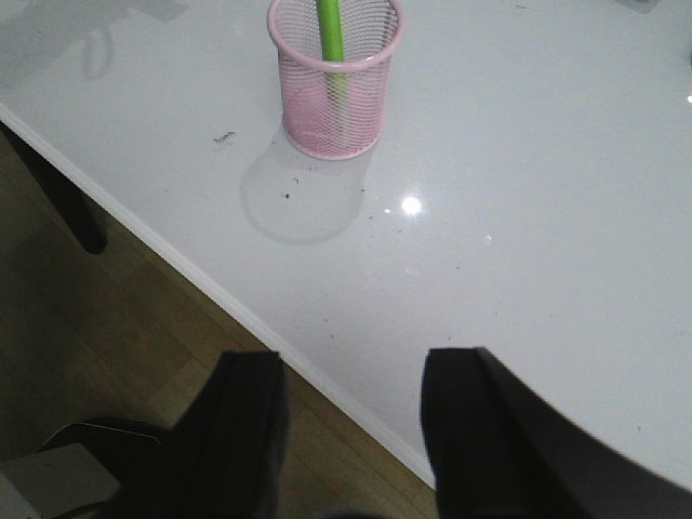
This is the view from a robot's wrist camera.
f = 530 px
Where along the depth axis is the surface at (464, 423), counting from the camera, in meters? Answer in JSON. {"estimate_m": 0.09}
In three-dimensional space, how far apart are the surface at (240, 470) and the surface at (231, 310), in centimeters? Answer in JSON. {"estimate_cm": 28}
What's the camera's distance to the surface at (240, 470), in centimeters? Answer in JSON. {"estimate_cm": 8}
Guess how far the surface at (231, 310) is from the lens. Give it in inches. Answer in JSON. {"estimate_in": 14}
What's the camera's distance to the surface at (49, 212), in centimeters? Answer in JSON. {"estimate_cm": 125}
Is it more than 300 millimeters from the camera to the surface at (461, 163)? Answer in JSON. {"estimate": true}
